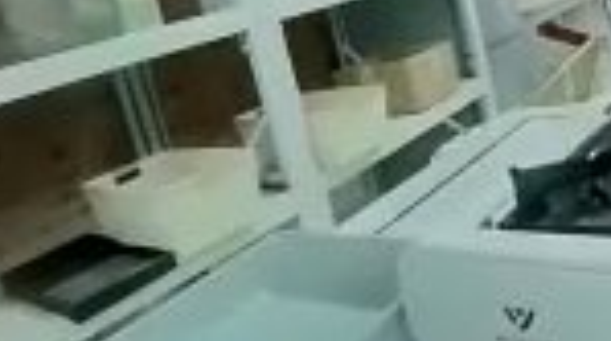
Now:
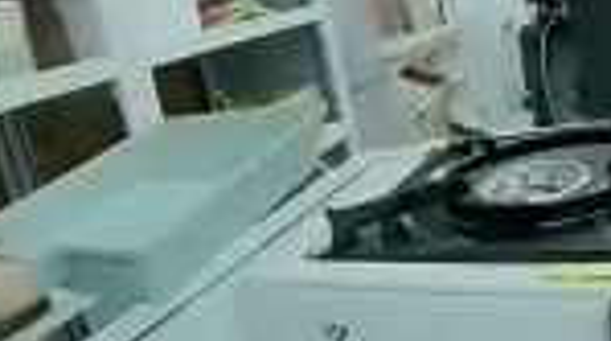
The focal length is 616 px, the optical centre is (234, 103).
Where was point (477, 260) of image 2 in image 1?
out of view
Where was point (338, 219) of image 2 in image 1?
[524, 182]
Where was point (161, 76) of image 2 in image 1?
[290, 29]
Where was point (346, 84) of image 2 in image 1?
[482, 39]
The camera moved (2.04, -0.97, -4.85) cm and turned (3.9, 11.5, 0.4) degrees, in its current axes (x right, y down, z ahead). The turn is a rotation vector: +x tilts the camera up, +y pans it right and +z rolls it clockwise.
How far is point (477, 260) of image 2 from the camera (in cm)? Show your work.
Same point in image 1: out of view, so can't triangulate
Depth by eye ≈ 27.4 cm
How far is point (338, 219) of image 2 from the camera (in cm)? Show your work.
Same point in image 1: (524, 182)
Lens distortion: too large to triangulate
Depth by eye ≈ 33.3 cm
